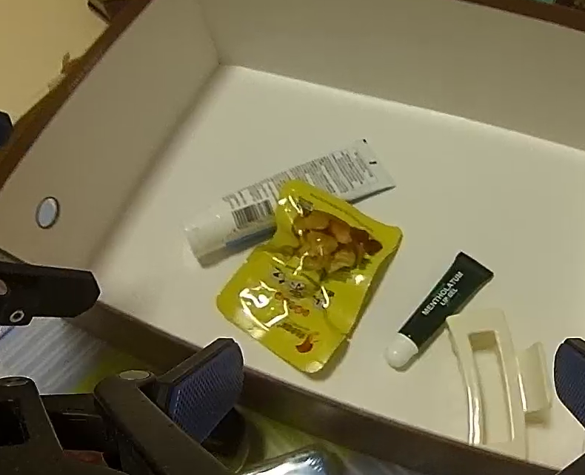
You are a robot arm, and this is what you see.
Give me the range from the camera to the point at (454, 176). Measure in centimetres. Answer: It's about 36.3 centimetres away.
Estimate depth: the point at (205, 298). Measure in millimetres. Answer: Maybe 349 millimetres.
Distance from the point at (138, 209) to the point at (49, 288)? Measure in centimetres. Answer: Roughly 22.8 centimetres.
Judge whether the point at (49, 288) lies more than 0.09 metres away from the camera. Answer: Yes
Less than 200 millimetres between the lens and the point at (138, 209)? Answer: No
